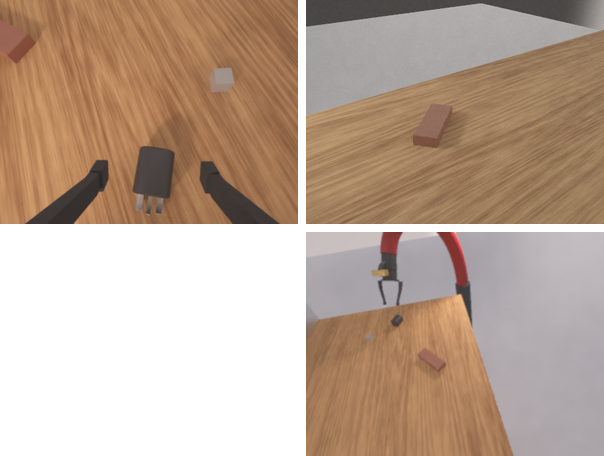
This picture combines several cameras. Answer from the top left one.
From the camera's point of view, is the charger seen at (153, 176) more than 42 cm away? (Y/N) N
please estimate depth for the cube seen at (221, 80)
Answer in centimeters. around 25.4 cm
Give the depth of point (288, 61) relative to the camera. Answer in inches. around 11.4 in
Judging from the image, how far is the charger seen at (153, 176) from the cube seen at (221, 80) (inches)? around 5.9 in
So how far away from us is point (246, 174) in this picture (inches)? around 9.3 in
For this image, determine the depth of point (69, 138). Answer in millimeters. around 254 mm
